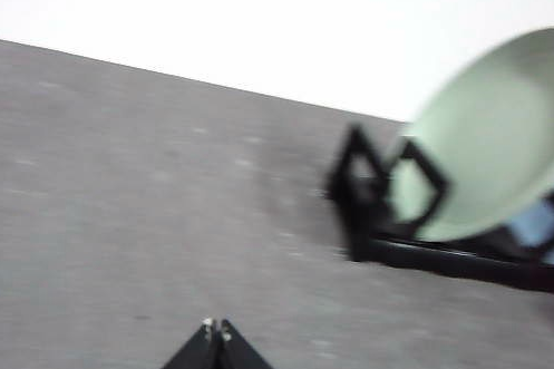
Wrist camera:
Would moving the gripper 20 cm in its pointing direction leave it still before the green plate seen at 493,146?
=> Yes
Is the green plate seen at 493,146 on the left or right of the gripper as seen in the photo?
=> It's right for the green plate seen at 493,146.
